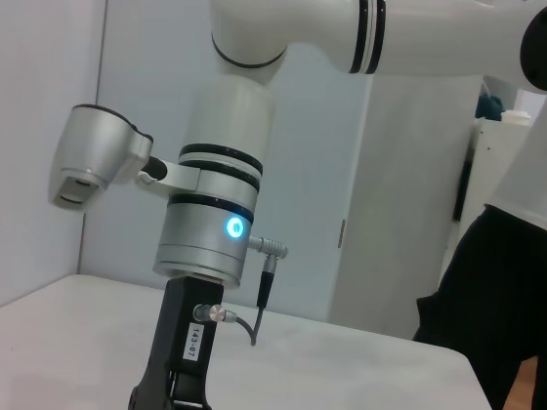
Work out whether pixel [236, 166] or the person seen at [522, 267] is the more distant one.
the person seen at [522, 267]
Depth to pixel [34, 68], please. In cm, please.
67.6 cm
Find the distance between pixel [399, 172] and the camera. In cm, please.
176.2 cm
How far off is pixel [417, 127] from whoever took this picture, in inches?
68.7 in
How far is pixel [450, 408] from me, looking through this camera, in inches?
25.7 in
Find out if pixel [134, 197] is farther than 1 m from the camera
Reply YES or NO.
NO
